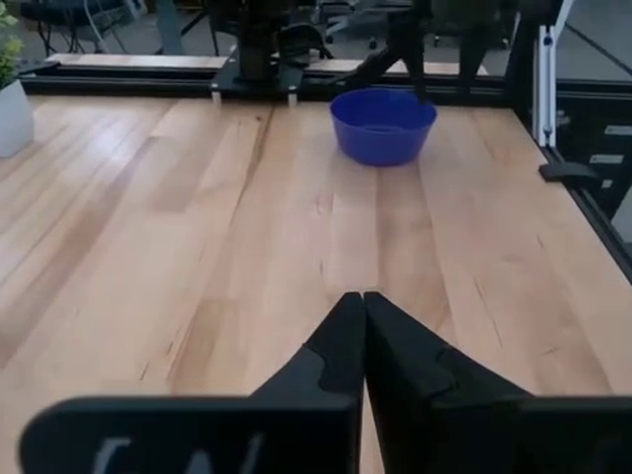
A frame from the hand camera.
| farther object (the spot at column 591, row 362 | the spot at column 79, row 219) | the spot at column 79, row 219 |
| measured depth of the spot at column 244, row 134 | 53 centimeters |
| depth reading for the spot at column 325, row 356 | 7 centimeters |
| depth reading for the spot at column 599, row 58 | 291 centimeters |
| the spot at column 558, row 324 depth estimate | 30 centimeters |
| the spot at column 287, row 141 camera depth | 52 centimeters |
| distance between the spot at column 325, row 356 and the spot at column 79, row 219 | 40 centimeters |
